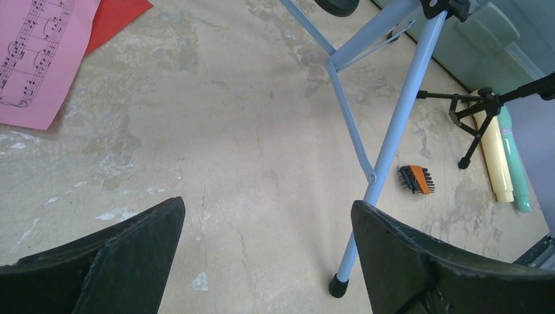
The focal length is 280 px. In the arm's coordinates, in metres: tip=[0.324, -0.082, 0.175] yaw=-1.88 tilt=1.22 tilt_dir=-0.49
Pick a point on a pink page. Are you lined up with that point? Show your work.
Pink page: pixel (45, 26)
Where the gripper would land, going straight down: (202, 229)
Error right in the image ≈ -0.166 m
Error up in the image ≈ 0.176 m
Image right, in the arm's axes = (cos(yaw), sin(yaw)) = (cos(-1.88), sin(-1.88)) = (-0.304, -0.953)
Image up, in the arm's axes = (-sin(yaw), cos(yaw)) = (0.953, -0.304)
Move = error right × image right + error up × image up = -0.166 × (-0.304, -0.953) + 0.176 × (0.953, -0.304) = (0.218, 0.105) m
Goal = tip + move = (0.324, -0.082) + (0.218, 0.105) = (0.542, 0.023) m
Distance to move = √(0.218² + 0.105²) = 0.242 m
Lined up (within 0.02 m)? 0.242 ≥ 0.02, so no
